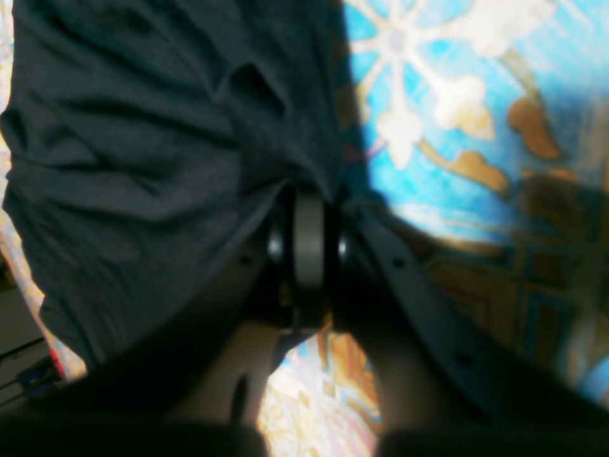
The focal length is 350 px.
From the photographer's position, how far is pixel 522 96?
3.52 inches

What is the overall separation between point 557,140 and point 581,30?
2.5 cm

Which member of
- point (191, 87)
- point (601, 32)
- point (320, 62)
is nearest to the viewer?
point (601, 32)

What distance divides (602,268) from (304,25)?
0.111 metres

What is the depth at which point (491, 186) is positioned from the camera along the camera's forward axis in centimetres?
10.1

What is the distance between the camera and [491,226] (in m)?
0.104

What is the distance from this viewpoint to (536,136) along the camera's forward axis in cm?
9.0

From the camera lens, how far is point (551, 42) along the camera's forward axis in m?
0.082

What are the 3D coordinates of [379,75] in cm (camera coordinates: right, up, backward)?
(2.5, 5.1, -11.5)

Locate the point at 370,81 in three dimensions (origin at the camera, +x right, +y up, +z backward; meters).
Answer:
(0.022, 0.050, -0.117)

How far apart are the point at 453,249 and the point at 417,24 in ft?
0.232

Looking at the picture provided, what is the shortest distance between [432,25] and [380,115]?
0.099ft

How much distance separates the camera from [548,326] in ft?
0.329

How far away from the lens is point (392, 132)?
11.7 cm

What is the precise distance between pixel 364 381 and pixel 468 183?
0.108 metres

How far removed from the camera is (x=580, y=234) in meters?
0.089

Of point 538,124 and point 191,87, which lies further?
point 191,87

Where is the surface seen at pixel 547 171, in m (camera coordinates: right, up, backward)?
(0.065, 0.015, -0.090)

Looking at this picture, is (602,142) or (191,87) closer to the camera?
(602,142)

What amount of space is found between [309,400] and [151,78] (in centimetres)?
18.9

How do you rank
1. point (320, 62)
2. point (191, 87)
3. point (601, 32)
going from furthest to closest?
point (191, 87)
point (320, 62)
point (601, 32)

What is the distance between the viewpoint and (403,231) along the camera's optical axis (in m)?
0.125

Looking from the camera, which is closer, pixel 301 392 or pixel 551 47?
pixel 551 47
